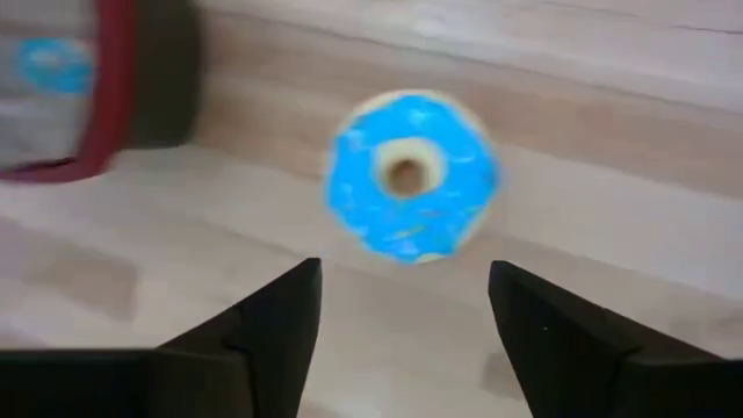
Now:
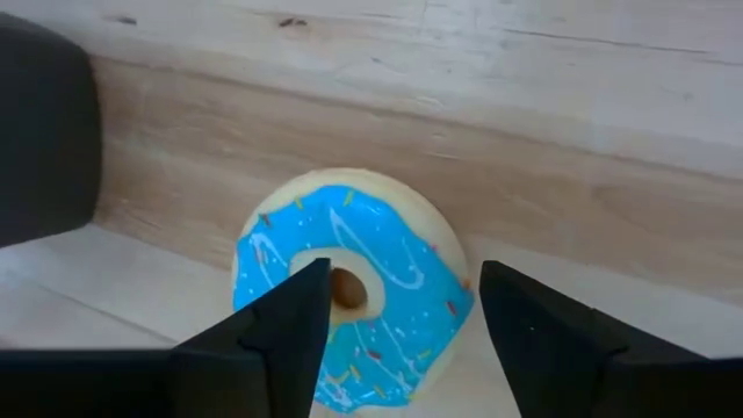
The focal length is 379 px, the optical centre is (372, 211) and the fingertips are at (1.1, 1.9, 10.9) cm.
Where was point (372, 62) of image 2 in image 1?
[434, 19]
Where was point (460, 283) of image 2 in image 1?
[497, 164]
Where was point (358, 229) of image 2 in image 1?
[431, 123]
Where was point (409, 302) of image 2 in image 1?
[464, 173]
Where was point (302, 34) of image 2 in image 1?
out of view
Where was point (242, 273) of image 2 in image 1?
[339, 160]
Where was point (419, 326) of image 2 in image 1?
[470, 190]
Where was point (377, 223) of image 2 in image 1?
[446, 118]
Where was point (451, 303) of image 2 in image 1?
[490, 176]
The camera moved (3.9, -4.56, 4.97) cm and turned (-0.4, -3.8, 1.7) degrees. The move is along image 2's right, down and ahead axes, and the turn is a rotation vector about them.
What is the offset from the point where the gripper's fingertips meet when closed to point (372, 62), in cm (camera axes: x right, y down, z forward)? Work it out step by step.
In image 1: (434, 19)
Lens distortion: small
Corrected for the turn = (434, 19) rotated by (0.4, 3.8, -1.7) degrees = (455, 11)
Parallax in x = 455 − 372 = 83 px
Pixels from centre = 455 − 372 = 83 px
Depth = (focal length × move right − pixels from centre × move ahead) / parallax = (379 × 3.9 − 83 × 4.97) / 83 = (1478.1 − 412.51) / 83 = 1065.59 / 83 = 12.8 cm
Right of the camera = (x − centre x) × depth / focal length = (372 − 372) × 12.8 / 379 = 0.0 cm
Down from the camera = (y − centre y) × depth / focal length = (62 − 211) × 12.8 / 379 = -5.0 cm
Offset = (right, down, depth) − fingertips = (0.0, -5.0, 12.8) − (1.1, 1.9, 10.9) = (-1.1, -6.9, 1.9) cm
Would closing now pinch that exact spot? no
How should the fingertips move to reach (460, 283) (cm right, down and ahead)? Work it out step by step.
In image 1: (497, 164)
Lens distortion: small
Corrected for the turn = (497, 164) rotated by (0.4, 3.8, -1.7) degrees = (524, 156)
Parallax in y = 156 − 283 = -127 px
Pixels from centre = 156 − 211 = -55 px
Depth = (focal length × move down − pixels from centre × move ahead) / parallax = (379 × (-4.56) − (-55) × 4.97) / (-127) = (-1728.24 − (-273.35)) / (-127) = -1454.89 / (-127) = 11.5 cm
Right of the camera = (x − centre x) × depth / focal length = (460 − 372) × 11.5 / 379 = 2.7 cm
Down from the camera = (y − centre y) × depth / focal length = (283 − 211) × 11.5 / 379 = 2.2 cm
Offset = (right, down, depth) − fingertips = (2.7, 2.2, 11.5) − (1.1, 1.9, 10.9) = (1.6, 0.3, 0.6) cm
Would closing now pinch that exact spot? yes
